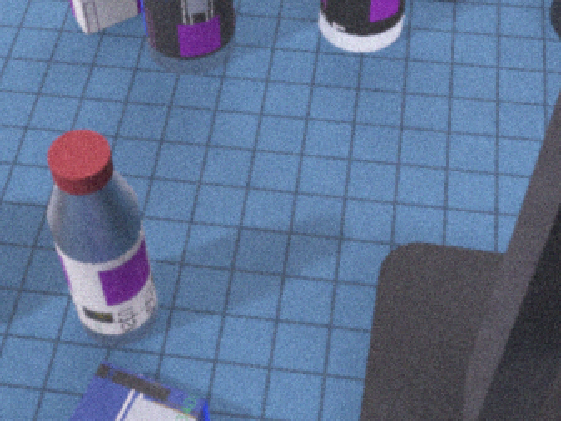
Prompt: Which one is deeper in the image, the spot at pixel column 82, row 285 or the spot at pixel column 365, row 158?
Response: the spot at pixel column 365, row 158

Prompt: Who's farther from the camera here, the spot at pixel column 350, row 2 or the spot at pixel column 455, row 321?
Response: the spot at pixel column 350, row 2

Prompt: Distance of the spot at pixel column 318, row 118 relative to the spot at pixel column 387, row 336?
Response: 175 millimeters

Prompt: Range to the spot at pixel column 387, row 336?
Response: 578 millimeters

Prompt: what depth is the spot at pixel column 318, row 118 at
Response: 686 millimeters

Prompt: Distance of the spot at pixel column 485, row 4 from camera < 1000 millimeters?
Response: yes

